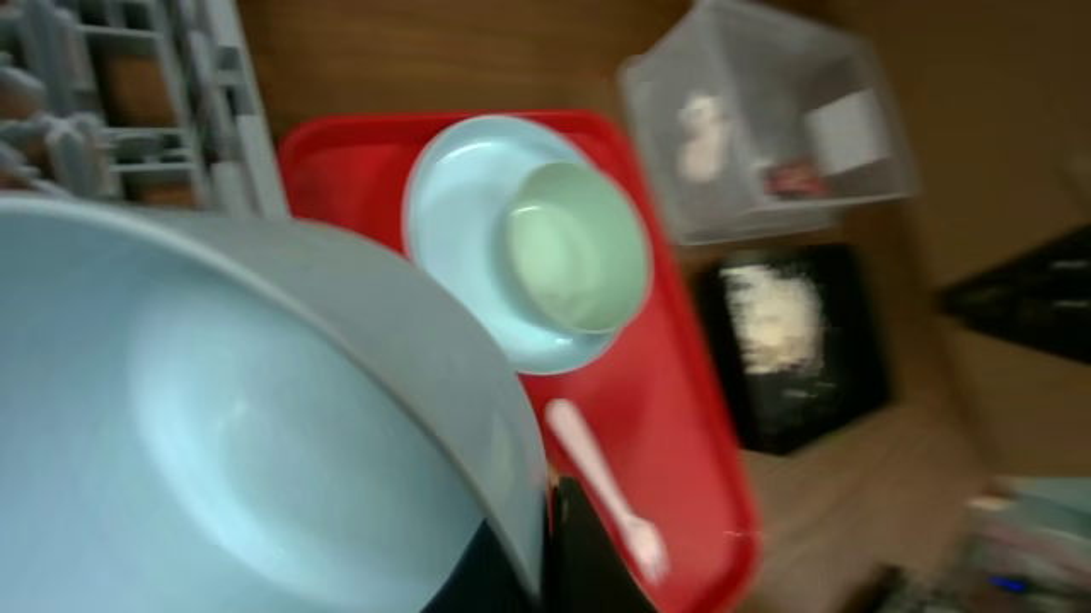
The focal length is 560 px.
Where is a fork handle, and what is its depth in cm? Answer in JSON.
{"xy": [566, 423], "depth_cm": 37.8}
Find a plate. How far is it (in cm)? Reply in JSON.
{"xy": [474, 164], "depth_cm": 38.2}
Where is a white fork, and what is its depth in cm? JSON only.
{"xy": [641, 537], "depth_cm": 39.2}
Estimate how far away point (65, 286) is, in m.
0.099
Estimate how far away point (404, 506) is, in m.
0.122
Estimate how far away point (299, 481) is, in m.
0.121
